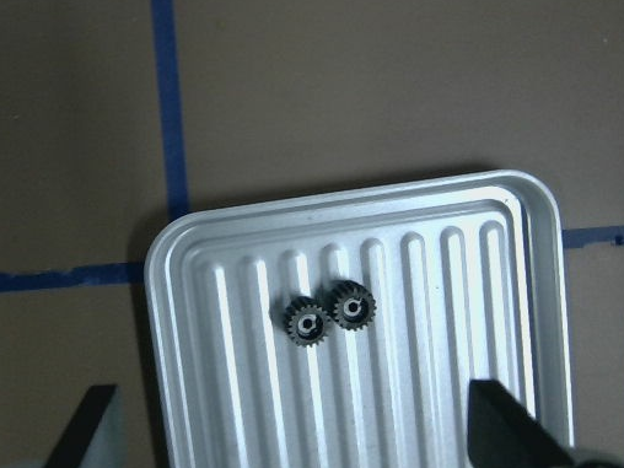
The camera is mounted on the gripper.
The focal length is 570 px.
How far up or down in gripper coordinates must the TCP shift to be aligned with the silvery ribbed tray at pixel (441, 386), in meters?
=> down 0.057 metres
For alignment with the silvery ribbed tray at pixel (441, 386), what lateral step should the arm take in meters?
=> right 0.086 metres
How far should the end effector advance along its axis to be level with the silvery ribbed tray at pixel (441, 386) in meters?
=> 0.125 metres
